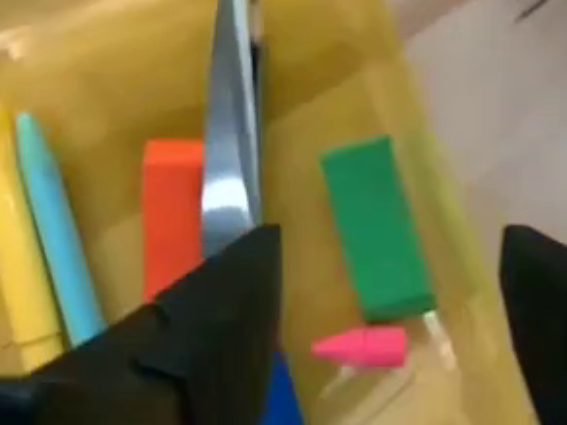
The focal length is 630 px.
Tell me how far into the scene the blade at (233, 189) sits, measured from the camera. 15.3 centimeters
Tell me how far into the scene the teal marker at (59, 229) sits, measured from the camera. 15.8 centimeters
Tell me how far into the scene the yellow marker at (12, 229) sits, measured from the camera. 15.7 centimeters
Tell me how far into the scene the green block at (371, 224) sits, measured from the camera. 16.6 centimeters
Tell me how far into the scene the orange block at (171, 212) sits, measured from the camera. 16.0 centimeters
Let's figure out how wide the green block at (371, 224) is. 1.9 centimeters
